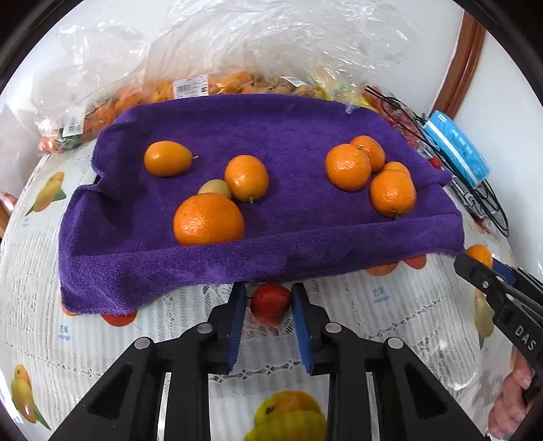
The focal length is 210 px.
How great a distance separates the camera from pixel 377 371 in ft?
0.21

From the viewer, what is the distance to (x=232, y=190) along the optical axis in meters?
0.14

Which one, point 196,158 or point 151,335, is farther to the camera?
point 196,158

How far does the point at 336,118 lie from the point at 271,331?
0.873 feet

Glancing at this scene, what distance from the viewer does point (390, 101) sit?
279mm

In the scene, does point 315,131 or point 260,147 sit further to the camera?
point 315,131

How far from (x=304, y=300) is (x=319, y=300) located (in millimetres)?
36

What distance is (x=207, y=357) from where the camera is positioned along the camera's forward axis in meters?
0.07

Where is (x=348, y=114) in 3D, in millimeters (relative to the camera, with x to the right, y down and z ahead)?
(110, -167, 237)

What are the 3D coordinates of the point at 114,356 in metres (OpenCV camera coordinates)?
(-0.099, 0.077, 0.089)

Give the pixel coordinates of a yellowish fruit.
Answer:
[214, 187]

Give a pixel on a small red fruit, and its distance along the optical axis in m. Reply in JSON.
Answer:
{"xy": [270, 302], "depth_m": 0.107}

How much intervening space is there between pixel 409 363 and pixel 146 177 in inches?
8.49

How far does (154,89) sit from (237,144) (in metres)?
0.20

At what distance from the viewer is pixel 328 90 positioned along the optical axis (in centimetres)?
23.7

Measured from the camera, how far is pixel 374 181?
0.16 metres

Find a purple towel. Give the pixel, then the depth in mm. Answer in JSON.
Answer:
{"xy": [288, 135], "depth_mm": 221}

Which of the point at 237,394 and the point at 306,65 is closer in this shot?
the point at 237,394

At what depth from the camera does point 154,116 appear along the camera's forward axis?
18.6 cm

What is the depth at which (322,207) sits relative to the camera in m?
0.17
